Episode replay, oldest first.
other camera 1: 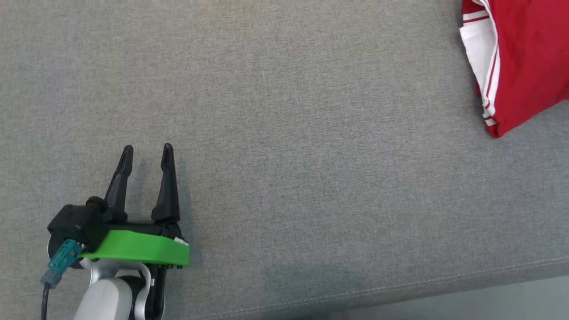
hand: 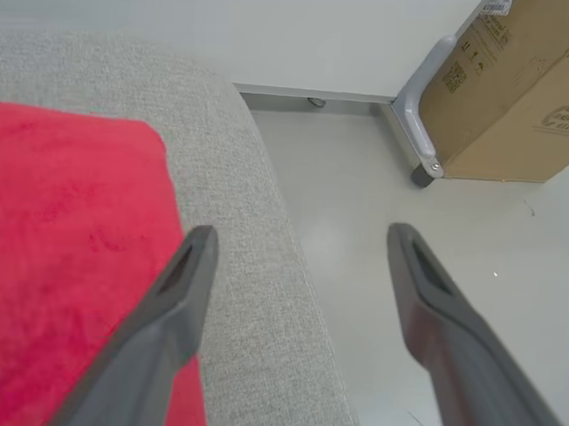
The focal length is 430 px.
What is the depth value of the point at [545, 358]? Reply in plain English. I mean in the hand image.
28.0 inches or so.
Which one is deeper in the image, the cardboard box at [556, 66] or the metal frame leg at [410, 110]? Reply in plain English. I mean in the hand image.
I'd go with the metal frame leg.
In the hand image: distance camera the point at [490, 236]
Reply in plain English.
I'd estimate 32.2 inches.
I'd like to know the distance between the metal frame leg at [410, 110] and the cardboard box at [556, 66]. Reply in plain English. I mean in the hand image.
Best guess: 10.2 inches.
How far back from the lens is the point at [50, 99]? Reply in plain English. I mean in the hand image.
9.3 inches from the camera.
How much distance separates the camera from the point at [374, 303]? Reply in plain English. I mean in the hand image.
Estimated at 26.0 inches.
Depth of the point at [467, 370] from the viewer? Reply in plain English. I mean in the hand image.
That's 2.8 inches.
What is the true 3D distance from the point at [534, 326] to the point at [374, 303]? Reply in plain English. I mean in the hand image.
roughly 12.1 inches
